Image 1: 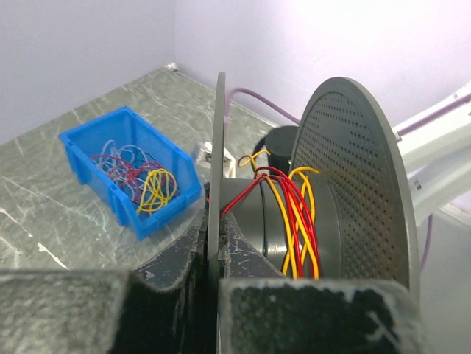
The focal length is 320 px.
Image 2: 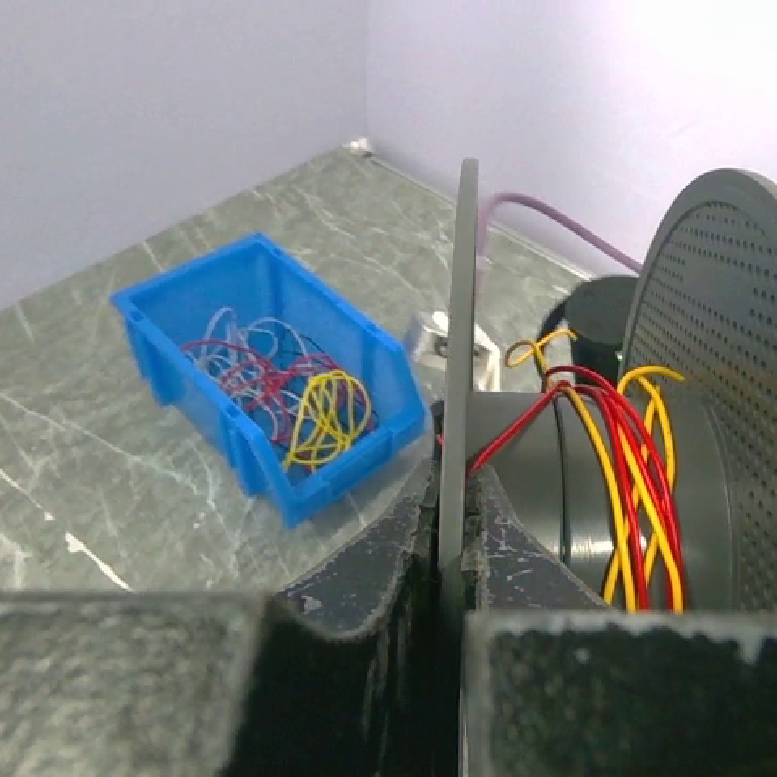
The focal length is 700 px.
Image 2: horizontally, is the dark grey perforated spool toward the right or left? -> right
